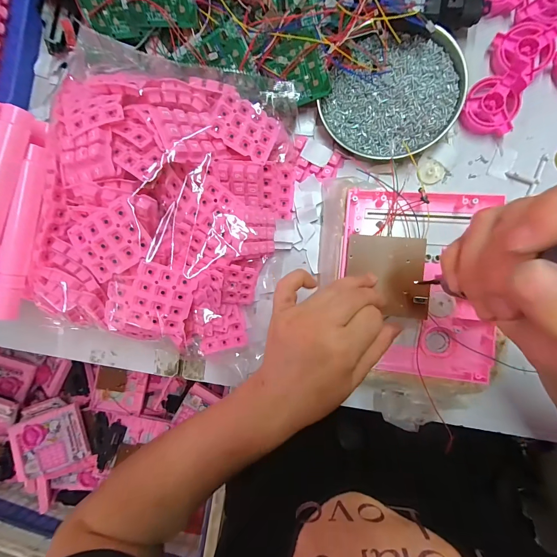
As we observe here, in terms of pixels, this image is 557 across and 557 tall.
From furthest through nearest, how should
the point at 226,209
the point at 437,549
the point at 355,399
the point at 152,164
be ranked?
the point at 355,399
the point at 226,209
the point at 152,164
the point at 437,549

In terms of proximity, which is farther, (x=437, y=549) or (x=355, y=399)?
(x=355, y=399)

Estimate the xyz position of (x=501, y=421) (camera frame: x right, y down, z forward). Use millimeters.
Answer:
(217, 139, 294)

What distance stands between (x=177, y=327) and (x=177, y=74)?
0.235m

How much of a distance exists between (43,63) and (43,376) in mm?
789

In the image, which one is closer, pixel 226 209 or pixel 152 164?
pixel 152 164

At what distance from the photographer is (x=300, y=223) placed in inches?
12.65

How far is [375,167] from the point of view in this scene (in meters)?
0.312

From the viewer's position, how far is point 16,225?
0.887 ft

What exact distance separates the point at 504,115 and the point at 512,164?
0.153ft

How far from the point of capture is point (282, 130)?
1.031 ft

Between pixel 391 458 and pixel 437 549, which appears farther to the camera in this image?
pixel 391 458

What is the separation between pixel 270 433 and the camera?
0.775 feet

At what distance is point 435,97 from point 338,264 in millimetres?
185

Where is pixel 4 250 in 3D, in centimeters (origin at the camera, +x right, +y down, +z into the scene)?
(-24.3, -2.5, 26.8)

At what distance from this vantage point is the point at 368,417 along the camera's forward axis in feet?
1.075

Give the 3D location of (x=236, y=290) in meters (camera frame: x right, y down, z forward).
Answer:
(-0.041, 0.012, 0.300)

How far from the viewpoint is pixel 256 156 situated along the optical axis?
282mm

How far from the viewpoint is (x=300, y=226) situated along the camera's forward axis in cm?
32.2

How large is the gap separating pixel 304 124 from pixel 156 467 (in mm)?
356

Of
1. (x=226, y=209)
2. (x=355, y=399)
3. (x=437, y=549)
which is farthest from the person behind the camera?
(x=355, y=399)

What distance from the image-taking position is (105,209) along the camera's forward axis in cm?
24.5

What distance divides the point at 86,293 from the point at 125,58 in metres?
0.212
